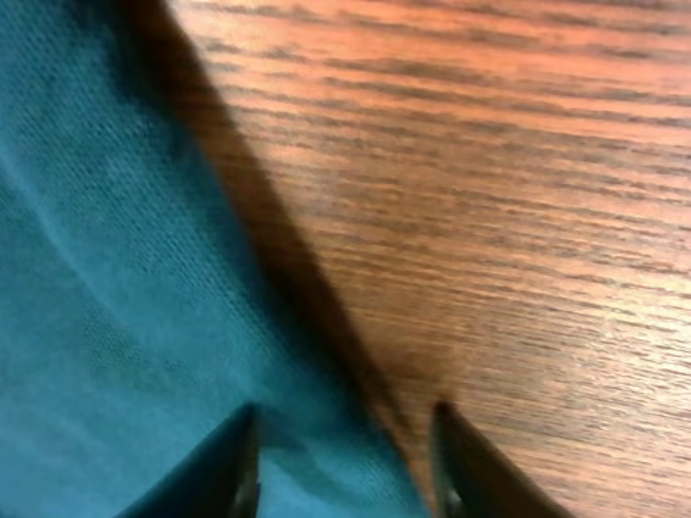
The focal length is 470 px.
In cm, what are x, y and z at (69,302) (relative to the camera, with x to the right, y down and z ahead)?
(-5.1, 0.8, 8.7)

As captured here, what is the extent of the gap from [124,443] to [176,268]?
2.25 inches

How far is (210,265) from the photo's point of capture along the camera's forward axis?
0.073 metres

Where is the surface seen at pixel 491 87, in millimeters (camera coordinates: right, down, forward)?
(20, -24, 64)

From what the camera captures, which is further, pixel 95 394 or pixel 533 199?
pixel 95 394

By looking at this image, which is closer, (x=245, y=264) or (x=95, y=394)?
(x=245, y=264)

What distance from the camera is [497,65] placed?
6.2 cm

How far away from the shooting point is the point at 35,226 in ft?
0.262

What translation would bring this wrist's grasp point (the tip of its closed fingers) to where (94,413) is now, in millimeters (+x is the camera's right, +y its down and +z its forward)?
(-57, -1, 8)

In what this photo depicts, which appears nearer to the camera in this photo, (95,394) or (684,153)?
(684,153)

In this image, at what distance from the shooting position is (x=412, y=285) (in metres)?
0.080

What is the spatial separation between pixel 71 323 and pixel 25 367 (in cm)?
2.1

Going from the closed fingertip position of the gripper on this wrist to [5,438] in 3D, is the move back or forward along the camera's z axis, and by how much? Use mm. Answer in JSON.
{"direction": "forward", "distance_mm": 21}

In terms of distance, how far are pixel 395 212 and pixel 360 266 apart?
0.039 ft

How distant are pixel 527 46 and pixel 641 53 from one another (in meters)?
0.015

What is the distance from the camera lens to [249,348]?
0.080 meters

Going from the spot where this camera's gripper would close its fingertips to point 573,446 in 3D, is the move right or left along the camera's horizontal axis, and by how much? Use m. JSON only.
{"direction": "right", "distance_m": 0.044}

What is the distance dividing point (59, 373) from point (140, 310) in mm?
32

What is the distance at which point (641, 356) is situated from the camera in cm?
7.9

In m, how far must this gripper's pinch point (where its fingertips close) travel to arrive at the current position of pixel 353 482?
0.010

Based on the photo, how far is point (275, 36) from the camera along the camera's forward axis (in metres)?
0.065

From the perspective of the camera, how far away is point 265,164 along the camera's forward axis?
74mm

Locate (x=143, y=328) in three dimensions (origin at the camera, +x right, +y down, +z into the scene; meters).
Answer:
(-0.036, 0.013, 0.085)

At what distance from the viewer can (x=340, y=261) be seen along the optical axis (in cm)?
8.0

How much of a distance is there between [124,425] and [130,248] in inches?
1.98
